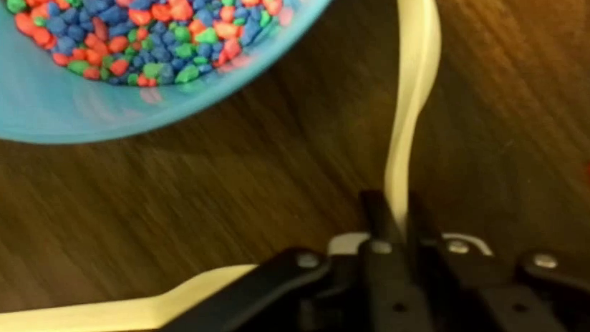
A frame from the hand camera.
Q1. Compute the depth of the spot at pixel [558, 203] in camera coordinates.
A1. around 18.8 cm

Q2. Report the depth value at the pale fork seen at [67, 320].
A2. around 20.3 cm

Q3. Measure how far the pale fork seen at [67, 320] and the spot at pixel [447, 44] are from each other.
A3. around 17.9 cm

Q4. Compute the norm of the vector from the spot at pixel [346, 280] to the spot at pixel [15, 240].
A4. around 15.0 cm

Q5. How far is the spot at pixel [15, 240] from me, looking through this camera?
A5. around 20.8 cm

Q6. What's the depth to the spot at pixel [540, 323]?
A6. around 9.3 cm

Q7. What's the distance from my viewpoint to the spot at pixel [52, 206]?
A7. around 20.7 cm

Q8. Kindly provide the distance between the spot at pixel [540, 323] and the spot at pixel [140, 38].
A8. around 16.2 cm

